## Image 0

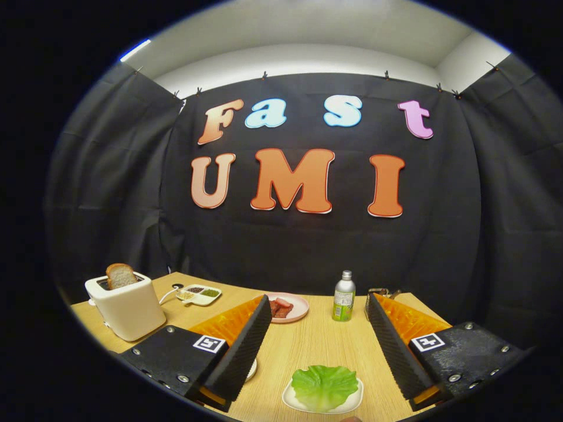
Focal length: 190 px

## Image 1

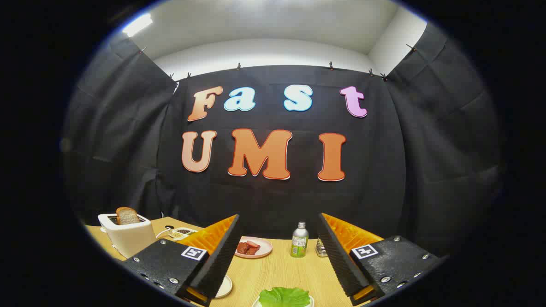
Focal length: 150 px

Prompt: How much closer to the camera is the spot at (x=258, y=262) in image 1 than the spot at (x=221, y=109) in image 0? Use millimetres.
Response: 600 mm.

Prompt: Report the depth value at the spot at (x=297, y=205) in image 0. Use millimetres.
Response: 831 mm.

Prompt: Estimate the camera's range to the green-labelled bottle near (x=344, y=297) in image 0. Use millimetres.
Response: 468 mm.

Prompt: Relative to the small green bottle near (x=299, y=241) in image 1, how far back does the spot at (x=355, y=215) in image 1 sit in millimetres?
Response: 248 mm.

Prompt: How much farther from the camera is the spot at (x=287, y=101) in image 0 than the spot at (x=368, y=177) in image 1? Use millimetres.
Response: 147 mm.

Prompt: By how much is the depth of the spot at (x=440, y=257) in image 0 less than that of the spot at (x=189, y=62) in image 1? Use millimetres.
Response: 772 mm.

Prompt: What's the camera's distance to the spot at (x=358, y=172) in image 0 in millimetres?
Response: 768 mm.

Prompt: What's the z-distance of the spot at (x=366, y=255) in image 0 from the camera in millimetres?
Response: 735 mm.

